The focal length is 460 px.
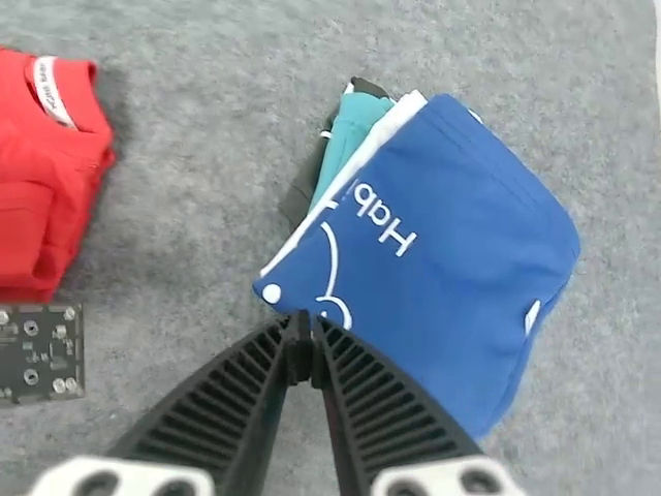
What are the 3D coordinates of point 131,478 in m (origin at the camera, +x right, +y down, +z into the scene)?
(-0.031, 0.034, 0.069)

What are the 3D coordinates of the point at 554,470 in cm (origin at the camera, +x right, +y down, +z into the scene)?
(16.9, 17.6, 37.1)

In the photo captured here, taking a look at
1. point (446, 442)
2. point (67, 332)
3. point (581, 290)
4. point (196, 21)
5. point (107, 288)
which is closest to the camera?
point (446, 442)

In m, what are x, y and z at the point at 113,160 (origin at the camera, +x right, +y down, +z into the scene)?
(-0.142, -0.055, 0.291)

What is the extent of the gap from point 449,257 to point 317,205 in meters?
0.09

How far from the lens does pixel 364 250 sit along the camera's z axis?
27.7 cm

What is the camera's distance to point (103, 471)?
2.75 inches

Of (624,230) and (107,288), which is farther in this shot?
(624,230)

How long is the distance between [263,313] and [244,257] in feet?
0.13

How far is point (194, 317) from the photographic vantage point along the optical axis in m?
0.29

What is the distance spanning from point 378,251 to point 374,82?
15.8 centimetres

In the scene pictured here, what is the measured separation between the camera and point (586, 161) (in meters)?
0.43

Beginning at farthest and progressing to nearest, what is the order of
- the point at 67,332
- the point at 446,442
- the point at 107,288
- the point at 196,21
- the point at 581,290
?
1. the point at 581,290
2. the point at 196,21
3. the point at 107,288
4. the point at 67,332
5. the point at 446,442

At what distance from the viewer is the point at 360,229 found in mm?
279

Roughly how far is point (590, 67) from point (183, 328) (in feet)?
1.43

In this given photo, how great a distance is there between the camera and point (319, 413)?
31.1 cm

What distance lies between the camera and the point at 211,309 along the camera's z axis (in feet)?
0.98

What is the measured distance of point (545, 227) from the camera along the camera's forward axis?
11.56 inches

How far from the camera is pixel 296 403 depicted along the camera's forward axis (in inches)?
12.10

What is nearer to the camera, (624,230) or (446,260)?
(446,260)

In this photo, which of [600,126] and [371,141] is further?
[600,126]

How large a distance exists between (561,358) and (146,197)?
34.4 centimetres

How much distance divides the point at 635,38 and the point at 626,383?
347mm
